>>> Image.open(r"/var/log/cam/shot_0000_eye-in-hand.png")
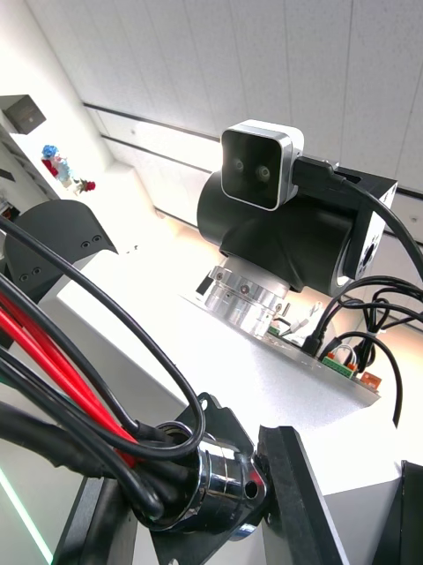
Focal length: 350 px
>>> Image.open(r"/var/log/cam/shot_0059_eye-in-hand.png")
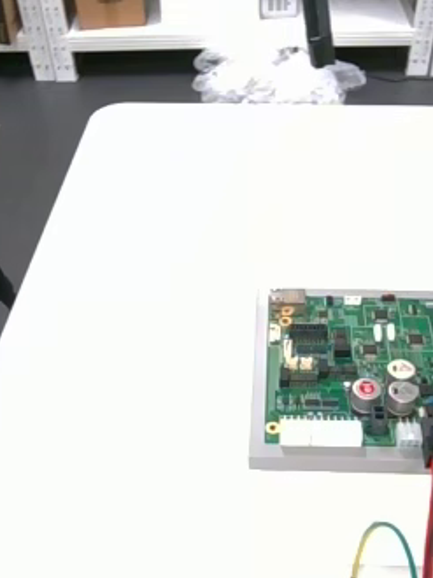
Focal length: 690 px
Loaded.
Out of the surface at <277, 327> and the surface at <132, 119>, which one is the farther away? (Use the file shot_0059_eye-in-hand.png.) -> the surface at <132, 119>
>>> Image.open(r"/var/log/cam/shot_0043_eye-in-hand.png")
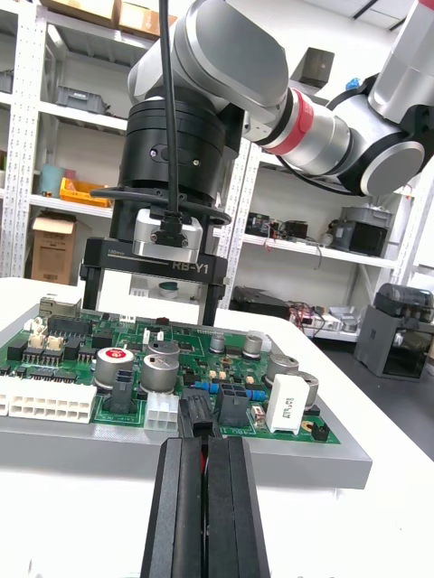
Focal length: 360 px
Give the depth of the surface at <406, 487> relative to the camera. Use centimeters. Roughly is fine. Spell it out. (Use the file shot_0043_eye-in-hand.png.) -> thirty-eight centimetres
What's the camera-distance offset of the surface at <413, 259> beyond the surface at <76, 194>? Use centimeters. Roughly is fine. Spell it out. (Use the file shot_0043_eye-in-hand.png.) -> fifty-eight centimetres
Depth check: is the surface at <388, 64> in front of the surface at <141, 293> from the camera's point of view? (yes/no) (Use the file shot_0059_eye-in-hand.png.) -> no
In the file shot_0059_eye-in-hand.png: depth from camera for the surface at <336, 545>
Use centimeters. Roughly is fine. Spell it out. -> fifty-three centimetres
